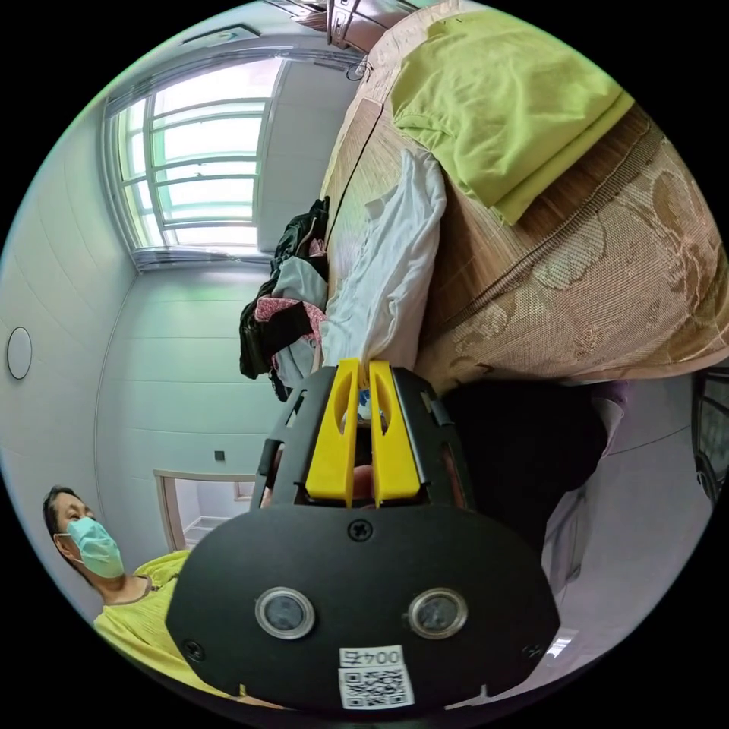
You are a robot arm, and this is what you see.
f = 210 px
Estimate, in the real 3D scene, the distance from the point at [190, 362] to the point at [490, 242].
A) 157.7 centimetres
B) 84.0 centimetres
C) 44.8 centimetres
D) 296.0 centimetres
D) 296.0 centimetres
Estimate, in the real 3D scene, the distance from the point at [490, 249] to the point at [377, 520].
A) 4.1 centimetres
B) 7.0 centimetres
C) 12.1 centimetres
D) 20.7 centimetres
D) 20.7 centimetres
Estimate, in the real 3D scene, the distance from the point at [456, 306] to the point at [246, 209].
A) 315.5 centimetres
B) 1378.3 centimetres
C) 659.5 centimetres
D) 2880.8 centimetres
A) 315.5 centimetres
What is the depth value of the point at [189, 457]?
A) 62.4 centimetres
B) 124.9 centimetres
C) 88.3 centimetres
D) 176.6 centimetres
D) 176.6 centimetres
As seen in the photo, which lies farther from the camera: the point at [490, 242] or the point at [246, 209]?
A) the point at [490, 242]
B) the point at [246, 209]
B) the point at [246, 209]
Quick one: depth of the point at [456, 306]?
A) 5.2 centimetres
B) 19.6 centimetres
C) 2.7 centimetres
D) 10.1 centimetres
B) 19.6 centimetres
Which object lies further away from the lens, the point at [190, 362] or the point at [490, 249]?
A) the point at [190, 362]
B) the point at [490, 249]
A) the point at [190, 362]
